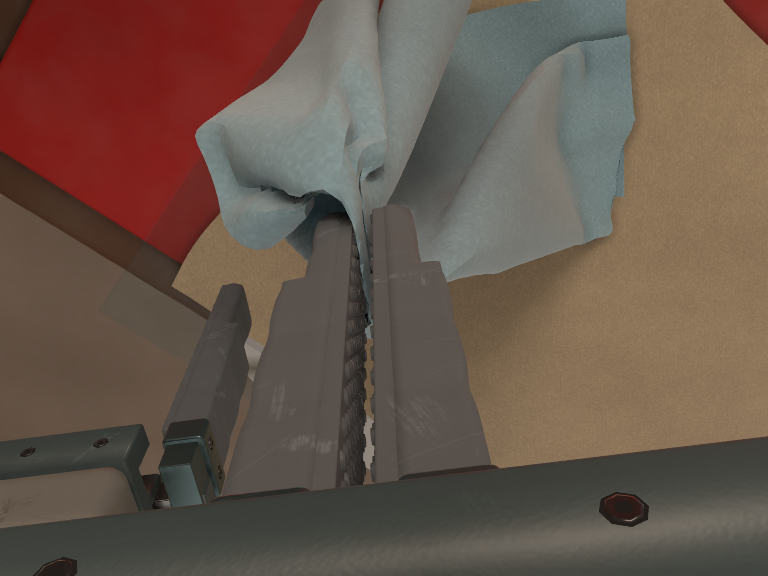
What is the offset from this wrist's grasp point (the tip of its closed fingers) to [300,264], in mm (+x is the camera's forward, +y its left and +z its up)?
(365, 63, 7)

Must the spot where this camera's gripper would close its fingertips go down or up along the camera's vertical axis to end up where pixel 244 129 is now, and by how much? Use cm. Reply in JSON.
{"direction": "up", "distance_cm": 3.6}

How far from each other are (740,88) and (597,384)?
0.877ft

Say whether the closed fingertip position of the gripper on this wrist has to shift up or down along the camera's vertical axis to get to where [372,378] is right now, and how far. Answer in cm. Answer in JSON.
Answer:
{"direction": "down", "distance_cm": 2.8}

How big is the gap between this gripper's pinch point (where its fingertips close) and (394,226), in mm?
25

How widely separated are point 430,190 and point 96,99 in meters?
0.296

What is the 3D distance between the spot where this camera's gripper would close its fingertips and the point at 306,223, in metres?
0.043

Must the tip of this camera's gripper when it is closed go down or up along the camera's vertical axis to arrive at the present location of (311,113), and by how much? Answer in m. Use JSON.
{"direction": "up", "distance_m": 0.038}

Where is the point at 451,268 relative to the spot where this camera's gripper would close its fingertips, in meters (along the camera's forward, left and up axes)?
(0.034, -0.028, -0.005)

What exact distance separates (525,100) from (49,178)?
0.369 metres

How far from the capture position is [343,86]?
0.213m

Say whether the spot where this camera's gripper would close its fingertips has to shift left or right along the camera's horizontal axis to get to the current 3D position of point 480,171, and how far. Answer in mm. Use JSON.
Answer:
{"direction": "right", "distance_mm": 47}

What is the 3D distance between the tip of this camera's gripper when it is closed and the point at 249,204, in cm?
3.8

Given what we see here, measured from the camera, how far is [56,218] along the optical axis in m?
0.564

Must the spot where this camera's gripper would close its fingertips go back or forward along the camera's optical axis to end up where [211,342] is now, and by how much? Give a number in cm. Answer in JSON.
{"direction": "forward", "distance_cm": 9.2}

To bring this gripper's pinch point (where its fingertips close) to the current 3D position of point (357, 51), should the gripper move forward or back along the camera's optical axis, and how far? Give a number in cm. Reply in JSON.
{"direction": "forward", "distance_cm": 2.4}

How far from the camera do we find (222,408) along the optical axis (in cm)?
27.3

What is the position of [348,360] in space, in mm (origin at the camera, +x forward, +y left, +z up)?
(134, 7, -14)

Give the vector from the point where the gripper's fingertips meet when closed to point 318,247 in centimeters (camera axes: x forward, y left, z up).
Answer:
(-2.8, 1.2, -0.2)

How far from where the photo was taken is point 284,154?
7.65 inches
